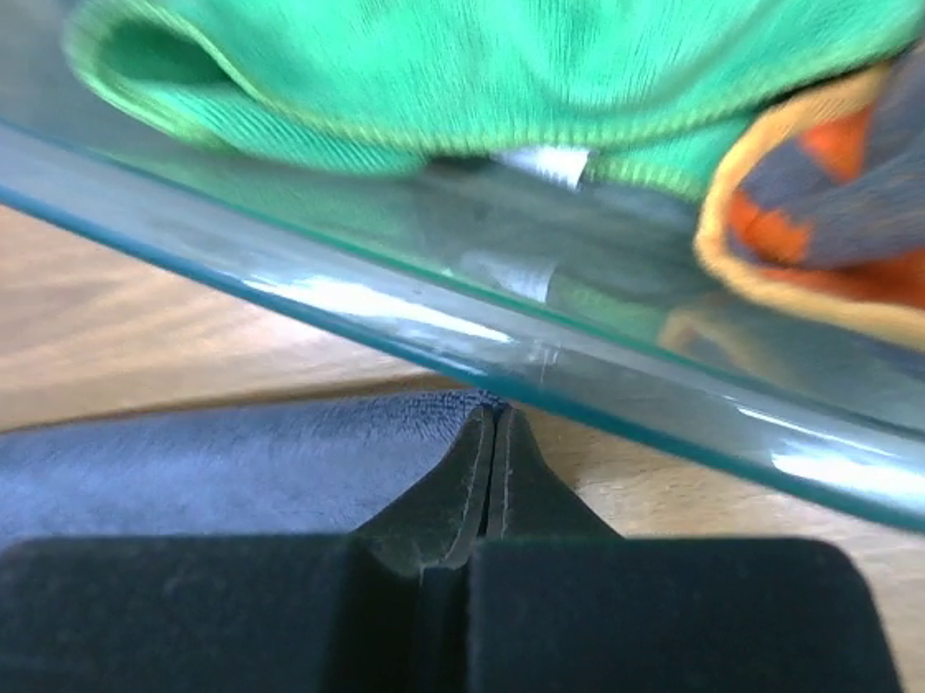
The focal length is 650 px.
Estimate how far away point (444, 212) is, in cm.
15.3
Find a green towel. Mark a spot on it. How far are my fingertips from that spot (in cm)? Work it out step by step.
Where the fingertips would meet: at (499, 425), depth ≈ 14.9 cm
Green towel: at (358, 56), depth ≈ 13.8 cm
Forward = object depth − fingertip depth = 13.8 − 14.9 = -1.1 cm
Right of the fingertips ≈ -3.0 cm
Down from the fingertips ≈ -8.0 cm
Distance = √(forward² + right² + down²) = √((-1.1)² + (-3.0)² + (-8.0)²) = 8.6 cm
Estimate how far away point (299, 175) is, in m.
0.133
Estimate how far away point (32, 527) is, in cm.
21.6
